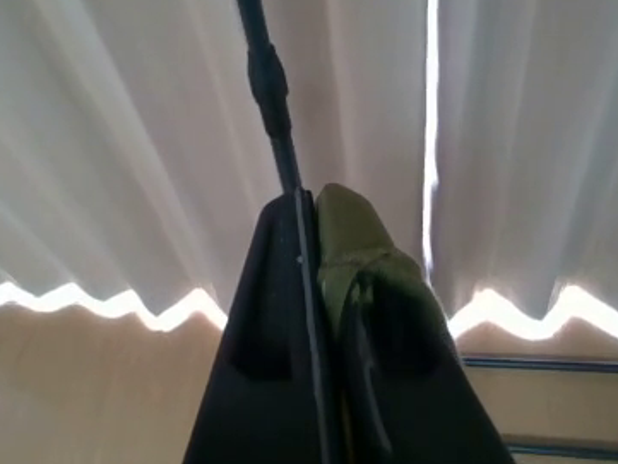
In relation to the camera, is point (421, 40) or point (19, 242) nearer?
point (421, 40)

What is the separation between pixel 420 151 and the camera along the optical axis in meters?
0.812

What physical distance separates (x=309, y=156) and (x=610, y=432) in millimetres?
750

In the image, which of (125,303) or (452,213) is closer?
(452,213)

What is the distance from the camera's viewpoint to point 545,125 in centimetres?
77.2

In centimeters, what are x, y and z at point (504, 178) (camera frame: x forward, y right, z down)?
(87.2, 29.0, -8.0)

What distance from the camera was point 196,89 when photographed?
0.774 metres

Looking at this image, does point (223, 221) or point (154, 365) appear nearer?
point (223, 221)

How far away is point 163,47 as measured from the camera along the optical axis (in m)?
0.709

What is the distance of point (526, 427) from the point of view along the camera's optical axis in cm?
109.0

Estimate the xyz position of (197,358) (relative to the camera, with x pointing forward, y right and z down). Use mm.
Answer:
(1276, -255, 287)

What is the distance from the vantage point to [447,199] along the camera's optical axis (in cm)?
88.8

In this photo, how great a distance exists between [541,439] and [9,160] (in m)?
1.066

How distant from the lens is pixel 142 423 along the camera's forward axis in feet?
3.993

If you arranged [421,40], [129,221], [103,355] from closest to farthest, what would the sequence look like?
[421,40] < [129,221] < [103,355]

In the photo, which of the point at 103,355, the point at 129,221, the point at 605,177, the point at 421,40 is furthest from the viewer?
the point at 103,355

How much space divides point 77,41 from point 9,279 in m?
0.833

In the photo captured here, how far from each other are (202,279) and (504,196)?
25.09 inches

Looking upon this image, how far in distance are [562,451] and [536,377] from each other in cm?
14.1

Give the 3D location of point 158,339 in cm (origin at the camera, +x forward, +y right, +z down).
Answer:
(132.3, -35.8, 25.4)

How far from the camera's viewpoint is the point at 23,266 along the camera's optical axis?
1244 millimetres

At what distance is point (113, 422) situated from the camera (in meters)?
1.230

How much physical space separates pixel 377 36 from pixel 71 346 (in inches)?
42.10
